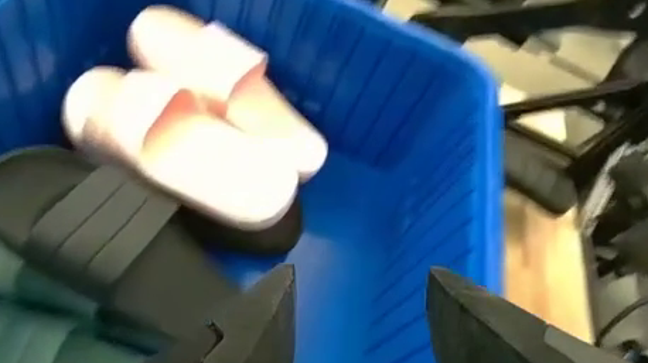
Query: What is the distance between the camera and point (585, 119)?
Result: Point (585, 119) has a depth from the camera of 80.5 cm.
Query: Tell me the depth offset from point (186, 353) to point (307, 79).
Result: The depth of point (307, 79) exceeds that of point (186, 353) by 50.1 cm.
Query: Determine whether point (487, 143) is positioned at a distance of less than 110 cm from the camera.
Result: yes
Query: From the camera, how far is point (190, 232)?
Result: From where the picture was taken, point (190, 232) is about 45.9 cm away.
Query: Quick one: depth of point (469, 269)?
Result: The photo places point (469, 269) at a depth of 34.8 cm.
Query: How far off is point (444, 294) from whoever took this picture?
Result: Measured from the camera, point (444, 294) is 9.1 cm away.
